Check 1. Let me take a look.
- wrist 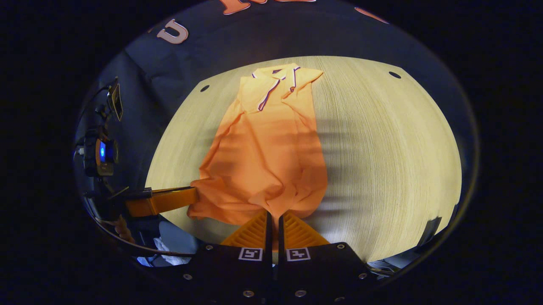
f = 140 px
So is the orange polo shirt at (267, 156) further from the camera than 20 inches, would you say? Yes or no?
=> No.
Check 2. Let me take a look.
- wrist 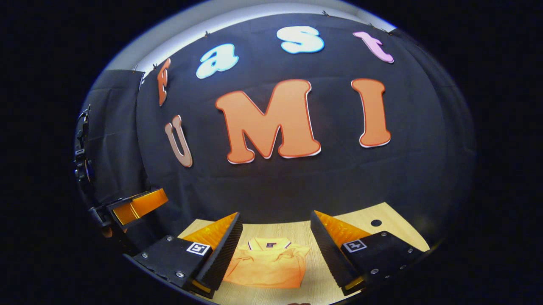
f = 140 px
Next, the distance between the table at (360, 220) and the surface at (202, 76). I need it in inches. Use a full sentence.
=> In the real scene, the table at (360, 220) and the surface at (202, 76) are separated by 40.7 inches, point to point.
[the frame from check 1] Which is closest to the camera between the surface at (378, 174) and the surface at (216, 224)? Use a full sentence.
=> When the surface at (378, 174) and the surface at (216, 224) are compared by distance to the camera, the closer is the surface at (378, 174).
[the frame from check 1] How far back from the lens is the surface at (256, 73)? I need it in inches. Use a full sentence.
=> Seen from the camera, the surface at (256, 73) lies at a depth of 16.3 inches.
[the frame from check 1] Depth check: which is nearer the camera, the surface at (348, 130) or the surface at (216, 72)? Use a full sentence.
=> Between the surface at (216, 72) and the surface at (348, 130), the nearer to the camera turns out to be the surface at (348, 130).
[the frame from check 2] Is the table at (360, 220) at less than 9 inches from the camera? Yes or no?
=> No.
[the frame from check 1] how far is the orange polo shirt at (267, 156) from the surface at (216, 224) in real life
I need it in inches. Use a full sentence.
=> Going straight from the surface at (216, 224) to the orange polo shirt at (267, 156) covers 7.3 inches.
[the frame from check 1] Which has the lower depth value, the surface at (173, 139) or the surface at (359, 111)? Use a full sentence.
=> Of the surface at (359, 111) and the surface at (173, 139), the one nearer the lens is the surface at (359, 111).
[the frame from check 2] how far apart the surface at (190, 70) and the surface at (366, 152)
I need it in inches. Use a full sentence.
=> The vector from the surface at (190, 70) to the surface at (366, 152) has a length of 35.9 inches.
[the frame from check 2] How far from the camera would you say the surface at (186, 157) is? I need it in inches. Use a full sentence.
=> Seen from the camera, the surface at (186, 157) lies at a depth of 21.9 inches.
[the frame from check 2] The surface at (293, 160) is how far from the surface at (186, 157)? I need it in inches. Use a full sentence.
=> The direct distance between the surface at (186, 157) and the surface at (293, 160) works out to 19.3 inches.
